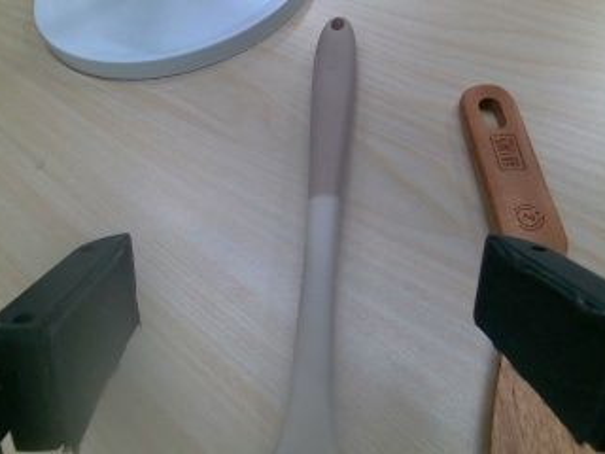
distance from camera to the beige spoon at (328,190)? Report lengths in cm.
17.8

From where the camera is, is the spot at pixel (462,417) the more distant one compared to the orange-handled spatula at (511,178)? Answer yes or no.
No

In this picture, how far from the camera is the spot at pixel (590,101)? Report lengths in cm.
21.0

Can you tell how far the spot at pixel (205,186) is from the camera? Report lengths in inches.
8.0

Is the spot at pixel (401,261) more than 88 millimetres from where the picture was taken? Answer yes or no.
Yes

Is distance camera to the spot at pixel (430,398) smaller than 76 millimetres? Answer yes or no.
No

